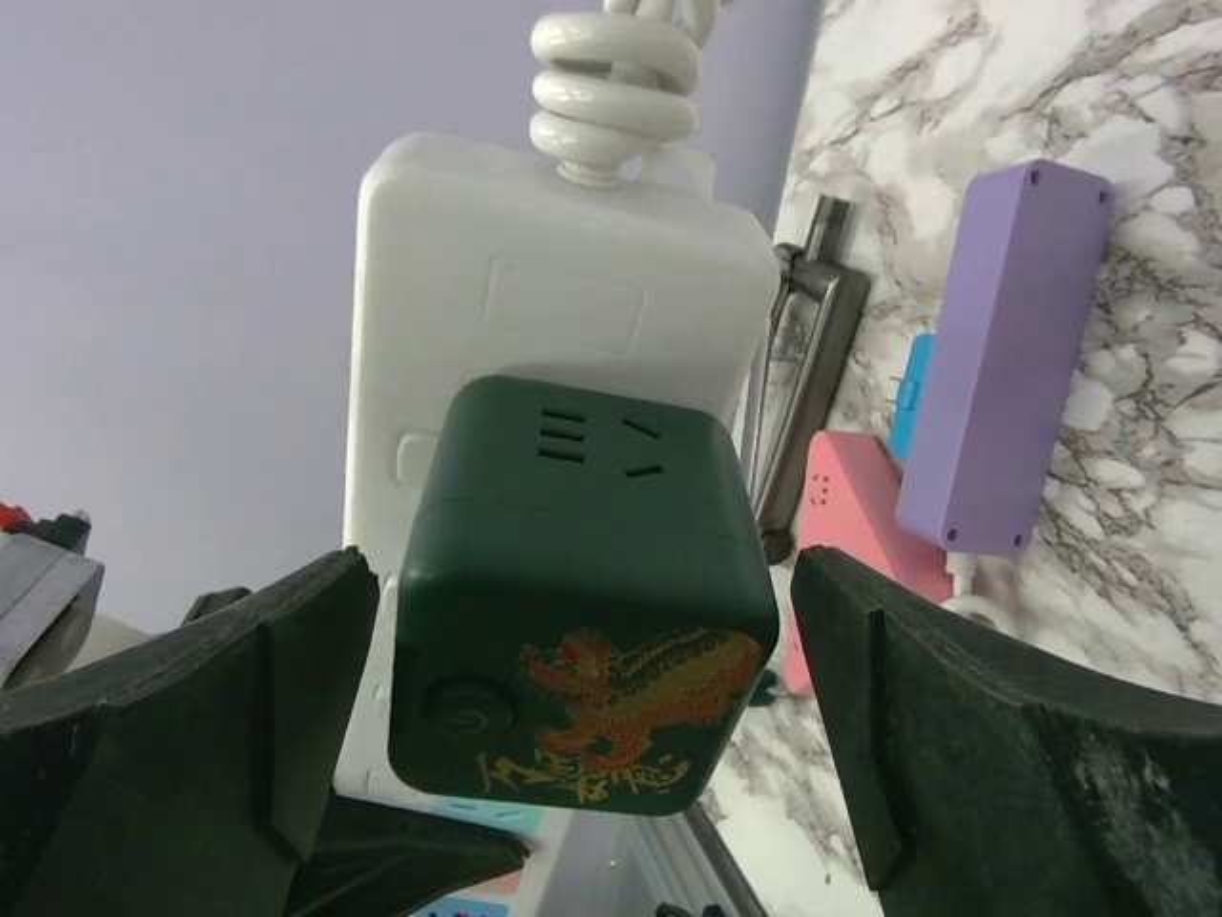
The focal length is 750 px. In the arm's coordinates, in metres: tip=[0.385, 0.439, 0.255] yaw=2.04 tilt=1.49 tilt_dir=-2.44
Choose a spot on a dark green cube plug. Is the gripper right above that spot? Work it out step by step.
Dark green cube plug: at (587, 639)
Going straight down, the gripper lands: right of the picture
Gap right in the picture ≈ 0.035 m (as if seen from straight overhead; perspective puts the point's pixel left of the landing spot)
Gap up in the picture ≈ -0.023 m
Picture right, in the arm's axes = (cos(yaw), sin(yaw)) = (cos(2.04), sin(2.04)) = (-0.452, 0.892)
Picture up, in the arm's axes = (-sin(yaw), cos(yaw)) = (-0.892, -0.452)
Move = gap right × picture right + gap up × picture up = 0.035 × (-0.452, 0.892) + (-0.023) × (-0.892, -0.452) = (0.005, 0.042) m
Target = tip + move = (0.385, 0.439) + (0.005, 0.042) = (0.390, 0.481) m
Length of the move = √(0.005² + 0.042²) = 0.042 m
Lined up (within 0.02 m)? 0.042 ≥ 0.02, so no
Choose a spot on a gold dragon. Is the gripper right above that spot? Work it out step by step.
Gold dragon: at (684, 679)
Going straight down, the gripper lands: right of the picture
Gap right in the picture ≈ 0.032 m (as if seen from straight overhead; perspective puts the point's pixel left of the landing spot)
Gap up in the picture ≈ -0.029 m
Picture right, in the arm's axes = (cos(yaw), sin(yaw)) = (cos(2.04), sin(2.04)) = (-0.452, 0.892)
Picture up, in the arm's axes = (-sin(yaw), cos(yaw)) = (-0.892, -0.452)
Move = gap right × picture right + gap up × picture up = 0.032 × (-0.452, 0.892) + (-0.029) × (-0.892, -0.452) = (0.011, 0.042) m
Target = tip + move = (0.385, 0.439) + (0.011, 0.042) = (0.396, 0.481) m
Length of the move = √(0.011² + 0.042²) = 0.043 m
Lined up (within 0.02 m)? 0.043 ≥ 0.02, so no
